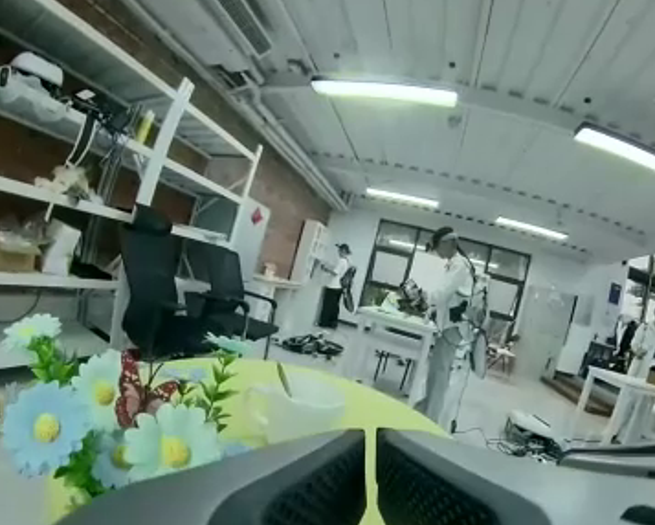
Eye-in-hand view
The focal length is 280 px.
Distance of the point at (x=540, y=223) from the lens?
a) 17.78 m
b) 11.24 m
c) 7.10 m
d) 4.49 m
d
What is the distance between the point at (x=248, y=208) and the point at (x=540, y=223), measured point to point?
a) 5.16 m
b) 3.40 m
a
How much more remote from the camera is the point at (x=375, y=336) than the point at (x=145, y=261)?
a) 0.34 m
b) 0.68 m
b
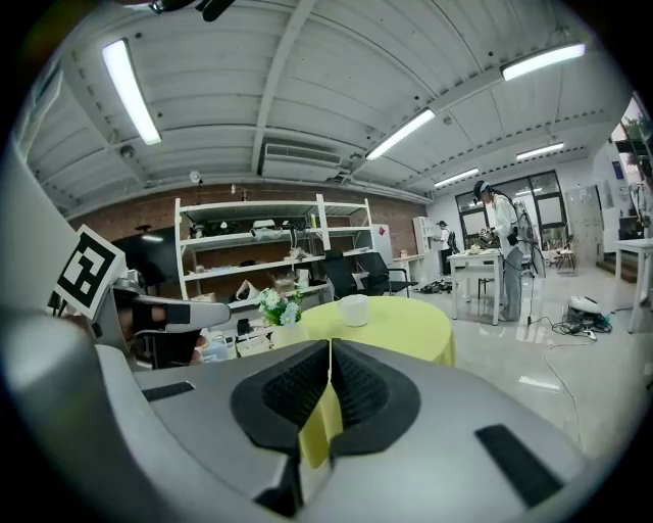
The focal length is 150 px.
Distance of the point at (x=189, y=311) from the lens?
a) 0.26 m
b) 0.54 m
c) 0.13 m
c
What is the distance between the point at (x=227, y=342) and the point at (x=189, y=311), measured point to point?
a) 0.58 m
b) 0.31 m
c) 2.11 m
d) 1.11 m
c
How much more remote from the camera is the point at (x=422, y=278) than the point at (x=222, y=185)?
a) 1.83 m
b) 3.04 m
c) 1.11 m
a
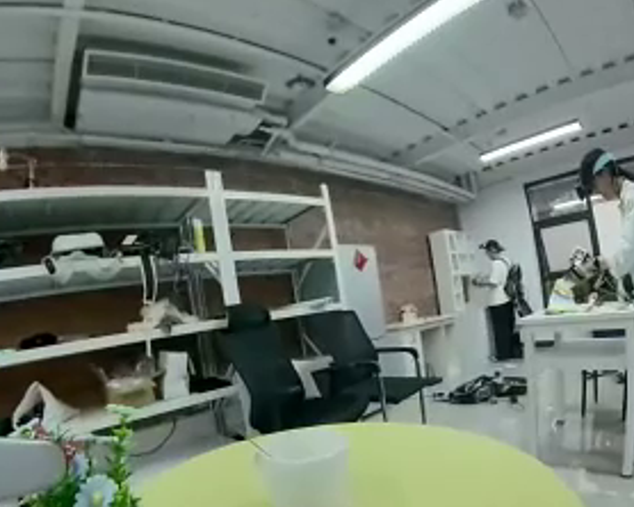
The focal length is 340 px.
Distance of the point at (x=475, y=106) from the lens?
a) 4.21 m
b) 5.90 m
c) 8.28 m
a
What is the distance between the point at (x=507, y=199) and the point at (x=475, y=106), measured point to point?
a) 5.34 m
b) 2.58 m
b
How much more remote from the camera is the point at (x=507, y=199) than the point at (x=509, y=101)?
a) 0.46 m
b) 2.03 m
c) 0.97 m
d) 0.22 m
b
